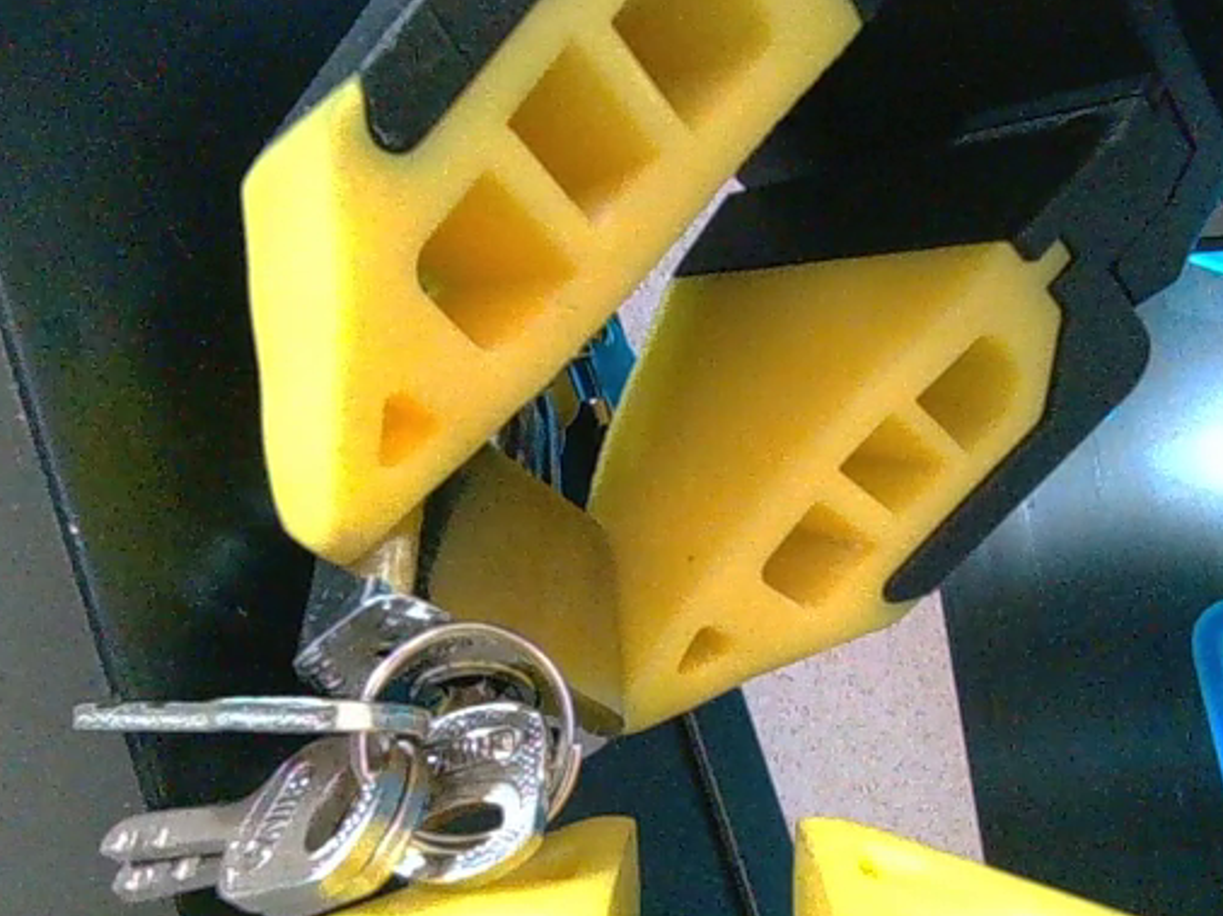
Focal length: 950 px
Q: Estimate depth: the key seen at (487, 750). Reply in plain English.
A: Measured from the camera, the key seen at (487, 750) is 8 centimetres away.
